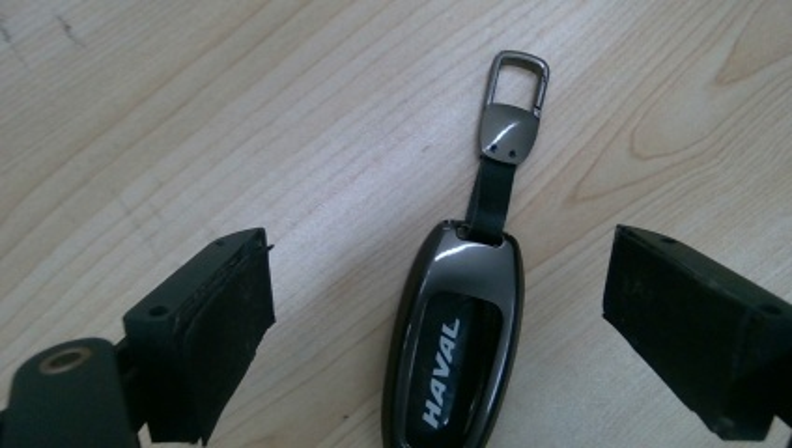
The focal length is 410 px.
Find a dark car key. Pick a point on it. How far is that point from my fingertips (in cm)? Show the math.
Where the fingertips would meet: pixel (432, 247), depth ≈ 11.2 cm
Dark car key: pixel (460, 310), depth ≈ 13.7 cm
Ahead = object depth − fingertip depth = 13.7 − 11.2 = 2.5 cm
Right of the fingertips ≈ 1.2 cm
Down from the fingertips ≈ 2.3 cm
Total distance = √(ahead² + right² + down²) = √(2.5² + 1.2² + 2.3²) = 3.6 cm
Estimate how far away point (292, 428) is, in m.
0.15
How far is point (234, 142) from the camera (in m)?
0.15
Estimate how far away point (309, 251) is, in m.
0.15
